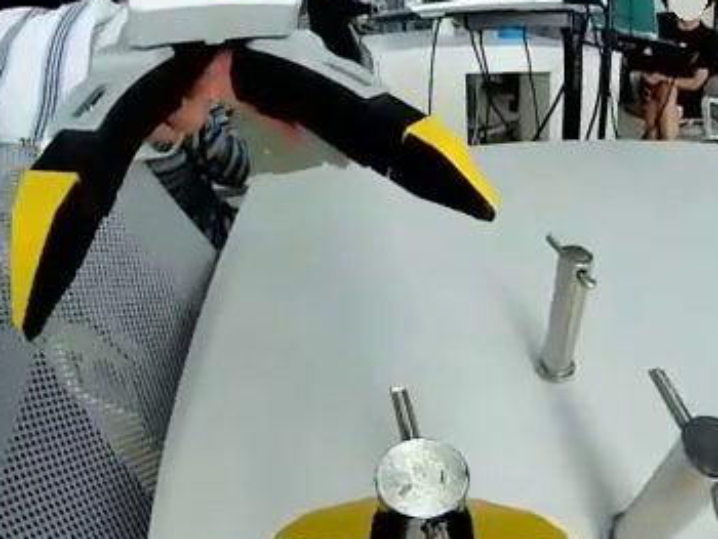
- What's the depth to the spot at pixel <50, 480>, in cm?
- The distance from the camera to the spot at pixel <50, 480> is 14.6 centimeters.
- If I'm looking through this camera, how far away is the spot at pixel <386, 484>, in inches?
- The z-distance from the camera to the spot at pixel <386, 484> is 3.2 inches.
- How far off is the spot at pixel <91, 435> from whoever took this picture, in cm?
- Looking through the camera, the spot at pixel <91, 435> is about 18.1 centimeters away.
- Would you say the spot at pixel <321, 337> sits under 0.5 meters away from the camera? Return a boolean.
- true
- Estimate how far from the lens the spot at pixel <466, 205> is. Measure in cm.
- The spot at pixel <466, 205> lies at roughly 16.0 centimeters from the camera.
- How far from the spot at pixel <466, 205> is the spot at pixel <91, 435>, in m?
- Between the spot at pixel <91, 435> and the spot at pixel <466, 205>, the distance is 0.209 meters.
